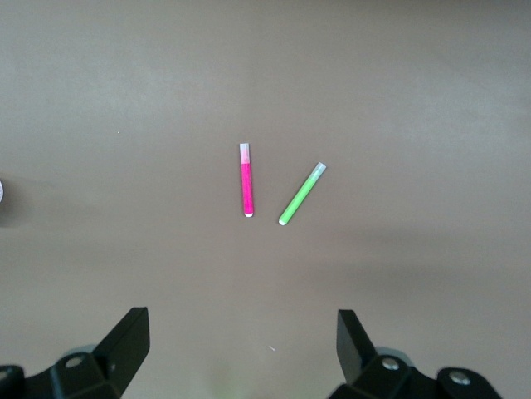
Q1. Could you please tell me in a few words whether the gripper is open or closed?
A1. Open, jaws wide apart

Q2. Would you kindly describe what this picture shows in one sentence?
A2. A pink pen and a green pen lie near each other on a plain greyish surface, with black gripper parts visible at the bottom corners.

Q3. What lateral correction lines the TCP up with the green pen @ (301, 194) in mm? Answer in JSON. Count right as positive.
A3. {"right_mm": 76}

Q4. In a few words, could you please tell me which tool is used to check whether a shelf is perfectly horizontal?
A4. A spirit level

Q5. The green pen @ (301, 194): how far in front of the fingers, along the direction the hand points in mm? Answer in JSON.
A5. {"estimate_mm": 423}

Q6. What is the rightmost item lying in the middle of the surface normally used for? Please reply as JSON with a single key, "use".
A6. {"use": "writing or drawing"}

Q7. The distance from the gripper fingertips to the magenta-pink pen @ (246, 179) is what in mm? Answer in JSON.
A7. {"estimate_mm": 427}

